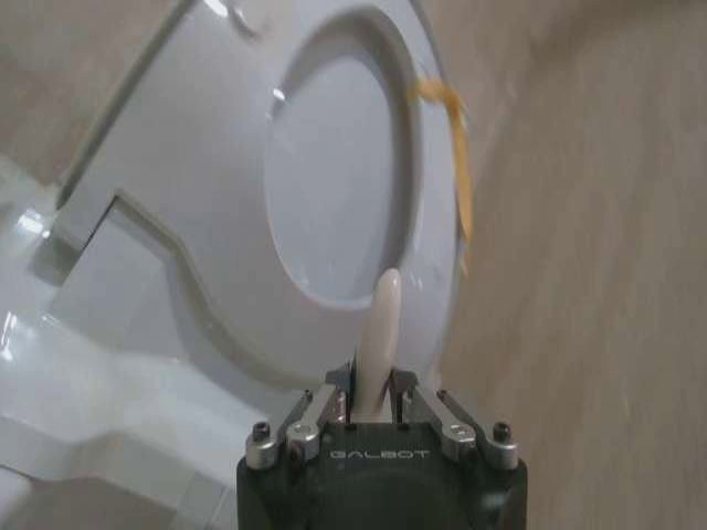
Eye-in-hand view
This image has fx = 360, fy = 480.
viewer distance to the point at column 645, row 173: 26.8 in
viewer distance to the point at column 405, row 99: 19.8 in
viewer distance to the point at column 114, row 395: 10.7 in
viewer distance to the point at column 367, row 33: 18.4 in
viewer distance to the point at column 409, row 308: 16.6 in
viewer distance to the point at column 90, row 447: 9.6 in
